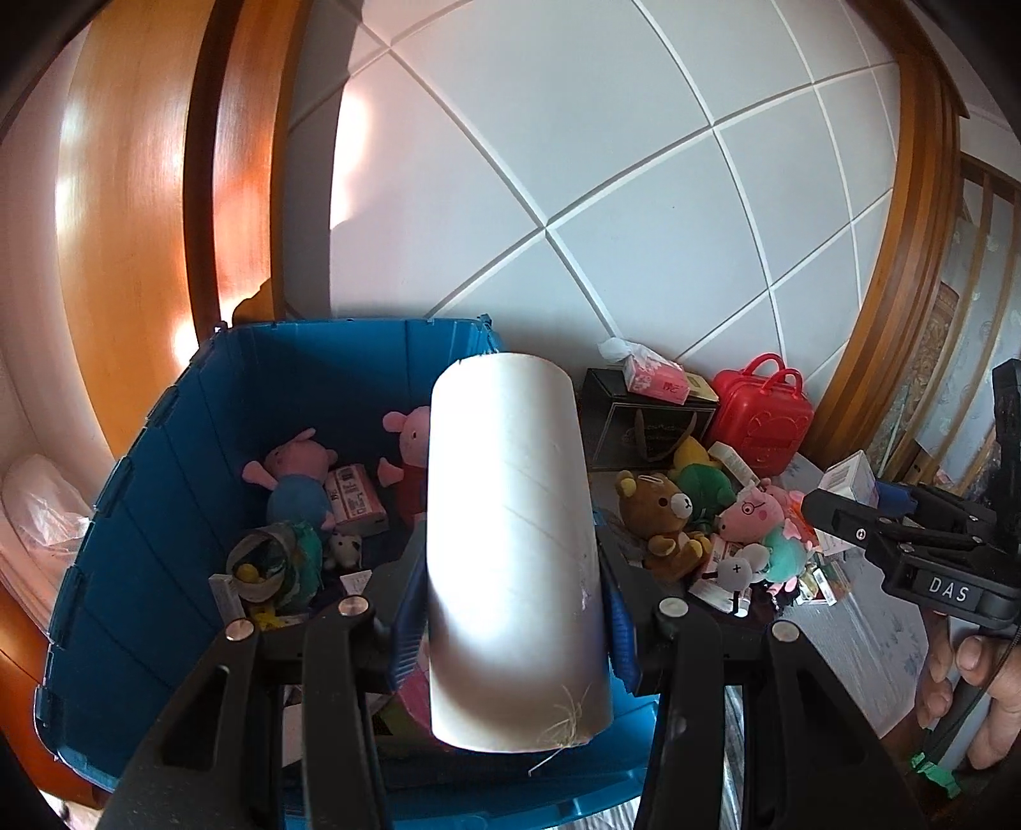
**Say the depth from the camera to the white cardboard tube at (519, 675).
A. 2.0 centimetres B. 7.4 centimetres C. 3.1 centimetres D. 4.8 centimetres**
B

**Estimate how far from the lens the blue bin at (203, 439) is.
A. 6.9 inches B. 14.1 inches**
B

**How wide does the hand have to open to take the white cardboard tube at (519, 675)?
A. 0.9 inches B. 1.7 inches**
B

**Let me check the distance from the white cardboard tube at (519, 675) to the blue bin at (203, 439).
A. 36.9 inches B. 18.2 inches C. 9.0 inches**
B

